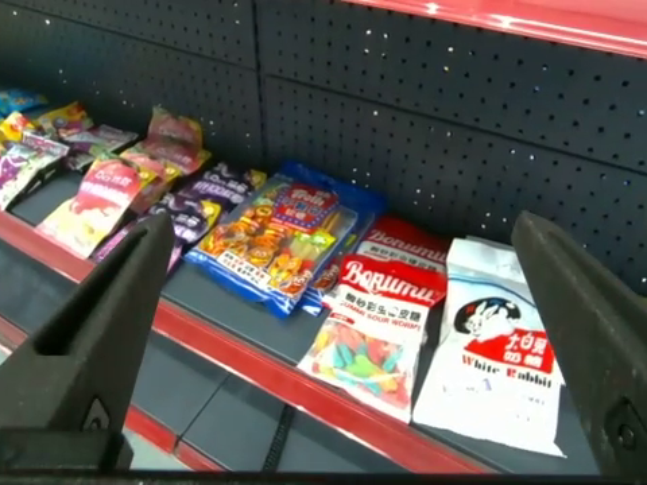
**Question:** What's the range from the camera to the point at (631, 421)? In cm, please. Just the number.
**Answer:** 7.8

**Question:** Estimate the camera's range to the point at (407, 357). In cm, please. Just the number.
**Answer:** 47.2

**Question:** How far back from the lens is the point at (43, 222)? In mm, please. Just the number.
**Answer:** 639

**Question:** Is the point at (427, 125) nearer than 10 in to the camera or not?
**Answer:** No.

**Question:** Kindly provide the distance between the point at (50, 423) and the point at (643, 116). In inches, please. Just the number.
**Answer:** 22.1

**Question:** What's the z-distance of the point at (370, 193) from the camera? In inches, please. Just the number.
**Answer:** 26.4

